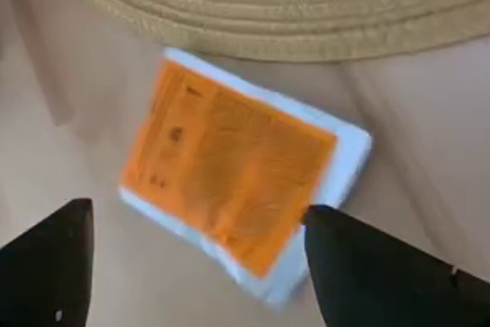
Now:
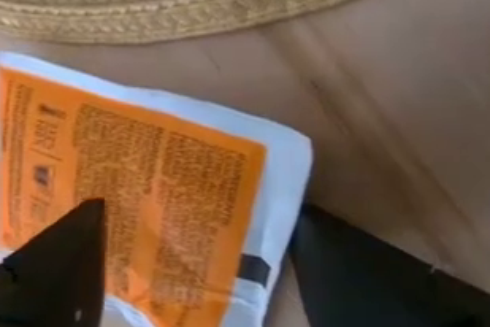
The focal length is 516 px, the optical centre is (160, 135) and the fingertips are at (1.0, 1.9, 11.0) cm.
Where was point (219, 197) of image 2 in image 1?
[300, 166]
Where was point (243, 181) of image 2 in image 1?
[318, 157]
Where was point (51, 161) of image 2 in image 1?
[186, 125]
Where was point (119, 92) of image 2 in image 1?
[246, 87]
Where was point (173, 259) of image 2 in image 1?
[256, 206]
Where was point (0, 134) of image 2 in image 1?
[151, 102]
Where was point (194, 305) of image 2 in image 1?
[262, 240]
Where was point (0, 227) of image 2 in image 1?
[128, 168]
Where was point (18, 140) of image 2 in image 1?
[164, 108]
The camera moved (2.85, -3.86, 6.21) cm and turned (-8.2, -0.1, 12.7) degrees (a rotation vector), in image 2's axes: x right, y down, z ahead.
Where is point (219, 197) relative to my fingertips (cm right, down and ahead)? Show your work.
Match in image 1: (300, 166)
Lens distortion: small
With the camera's turn undone = (300, 166) rotated by (8.2, 0.1, -12.7) degrees = (297, 61)
Parallax in y = 61 - 197 = -136 px
Pixels from centre = 61 - 135 = -74 px
Depth = (focal length * move down - pixels from centre * move ahead) / parallax = (516 * (-3.86) - (-74) * 6.21) / (-136) = (-1991.76 - (-459.54)) / (-136) = -1532.22 / (-136) = 11.3 cm
Right of the camera = (x - centre x) * depth / focal length = (219 - 160) * 11.3 / 516 = 1.3 cm
Down from the camera = (y - centre y) * depth / focal length = (197 - 135) * 11.3 / 516 = 1.4 cm
From the fingertips = (right, down, depth) - fingertips = (1.3, 1.4, 11.3) - (1.0, 1.9, 11.0) = (0.3, -0.5, 0.3) cm
Between the fingers? yes
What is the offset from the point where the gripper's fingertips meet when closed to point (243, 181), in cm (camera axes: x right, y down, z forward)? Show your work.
Match in image 1: (318, 157)
Lens distortion: small
With the camera's turn undone = (318, 157) rotated by (8.2, 0.1, -12.7) degrees = (313, 48)
Parallax in y = 48 - 181 = -133 px
Pixels from centre = 48 - 135 = -87 px
Depth = (focal length * move down - pixels from centre * move ahead) / parallax = (516 * (-3.86) - (-87) * 6.21) / (-133) = (-1991.76 - (-540.27)) / (-133) = -1451.49 / (-133) = 10.9 cm
Right of the camera = (x - centre x) * depth / focal length = (243 - 160) * 10.9 / 516 = 1.8 cm
Down from the camera = (y - centre y) * depth / focal length = (181 - 135) * 10.9 / 516 = 1.0 cm
From the fingertips = (right, down, depth) - fingertips = (1.8, 1.0, 10.9) - (1.0, 1.9, 11.0) = (0.8, -0.9, -0.1) cm
Between the fingers? yes
